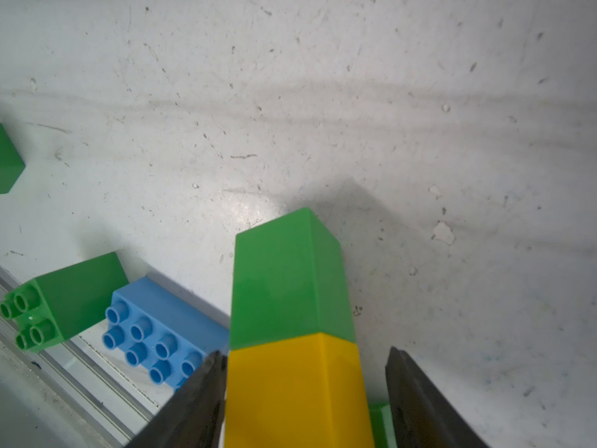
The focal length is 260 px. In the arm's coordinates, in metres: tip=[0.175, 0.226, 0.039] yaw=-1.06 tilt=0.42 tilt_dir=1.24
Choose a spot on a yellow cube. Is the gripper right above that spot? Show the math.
Yellow cube: pixel (296, 397)
Spot straight below the gripper: (309, 365)
Error right in the image ≈ 0.005 m (measured parallel to the ground, though from here the point appears left of the landing spot)
Error up in the image ≈ 0.010 m (measured parallel to the ground, though from here the point appears below the landing spot)
Image right, in the arm's axes = (cos(yaw), sin(yaw)) = (cos(-1.06), sin(-1.06)) = (0.489, -0.872)
Image up, in the arm's axes = (-sin(yaw), cos(yaw)) = (0.872, 0.489)
Move = error right × image right + error up × image up = 0.005 × (0.489, -0.872) + 0.010 × (0.872, 0.489) = (0.011, 0.001) m
Target = tip + move = (0.175, 0.226) + (0.011, 0.001) = (0.186, 0.227) m
Length of the move = √(0.011² + 0.001²) = 0.011 m
Lined up (within 0.02 m)? 0.011 < 0.02, so yes
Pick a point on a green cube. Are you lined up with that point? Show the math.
Green cube: pixel (289, 290)
Spot straight below the gripper: (309, 365)
Error right in the image ≈ -0.003 m
Error up in the image ≈ 0.031 m
Image right, in the arm's axes = (cos(yaw), sin(yaw)) = (cos(-1.06), sin(-1.06)) = (0.489, -0.872)
Image up, in the arm's axes = (-sin(yaw), cos(yaw)) = (0.872, 0.489)
Move = error right × image right + error up × image up = -0.003 × (0.489, -0.872) + 0.031 × (0.872, 0.489) = (0.026, 0.018) m
Target = tip + move = (0.175, 0.226) + (0.026, 0.018) = (0.201, 0.244) m
Length of the move = √(0.026² + 0.018²) = 0.032 m
Lined up (within 0.02 m)? 0.032 ≥ 0.02, so no
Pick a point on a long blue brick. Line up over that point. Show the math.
Long blue brick: pixel (167, 336)
Spot straight below the gripper: (309, 365)
Error right in the image ≈ -0.076 m
Error up in the image ≈ -0.008 m (measured parallel to the ground, though from here the point appears above the landing spot)
Image right, in the arm's axes = (cos(yaw), sin(yaw)) = (cos(-1.06), sin(-1.06)) = (0.489, -0.872)
Image up, in the arm's axes = (-sin(yaw), cos(yaw)) = (0.872, 0.489)
Move = error right × image right + error up × image up = -0.076 × (0.489, -0.872) + (-0.008) × (0.872, 0.489) = (-0.044, 0.062) m
Target = tip + move = (0.175, 0.226) + (-0.044, 0.062) = (0.131, 0.288) m
Length of the move = √((-0.044)² + 0.062²) = 0.076 m
Lined up before the move (within 0.02 m)? 0.076 ≥ 0.02, so no
